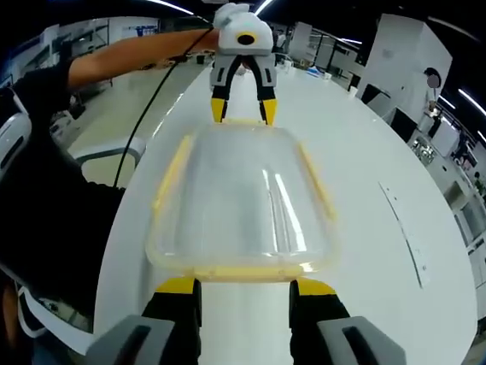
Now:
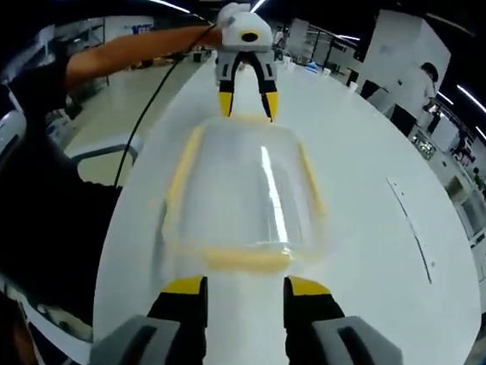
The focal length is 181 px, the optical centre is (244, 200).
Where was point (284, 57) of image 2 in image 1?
[286, 61]
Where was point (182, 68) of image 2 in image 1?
[185, 71]
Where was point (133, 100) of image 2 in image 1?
[136, 102]
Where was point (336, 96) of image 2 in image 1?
[337, 100]
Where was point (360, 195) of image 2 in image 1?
[355, 200]
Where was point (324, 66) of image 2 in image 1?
[328, 69]
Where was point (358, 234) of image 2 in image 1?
[351, 239]
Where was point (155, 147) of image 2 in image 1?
[156, 151]
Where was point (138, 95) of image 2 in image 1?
[141, 96]
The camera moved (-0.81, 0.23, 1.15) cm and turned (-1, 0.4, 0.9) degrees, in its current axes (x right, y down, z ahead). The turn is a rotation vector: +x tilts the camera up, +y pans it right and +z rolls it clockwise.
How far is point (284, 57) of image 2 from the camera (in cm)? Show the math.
Same point in image 1: (286, 61)
Lens distortion: too large to triangulate
Depth: about 111.6 cm
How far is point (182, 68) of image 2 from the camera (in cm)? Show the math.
Same point in image 1: (185, 71)
Lens distortion: too large to triangulate
Depth: about 351.9 cm
